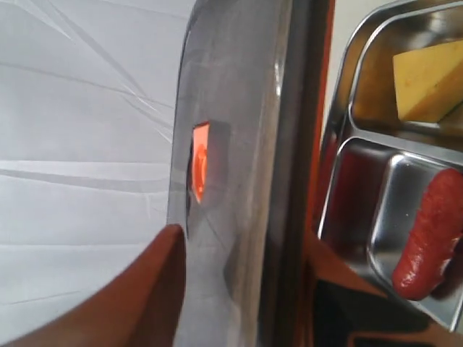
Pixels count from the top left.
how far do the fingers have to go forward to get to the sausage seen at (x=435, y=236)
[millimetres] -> 100 mm
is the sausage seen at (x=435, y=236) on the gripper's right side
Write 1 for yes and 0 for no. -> 1
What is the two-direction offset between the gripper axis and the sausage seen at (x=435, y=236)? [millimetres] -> 131 mm to the right / 59 mm down
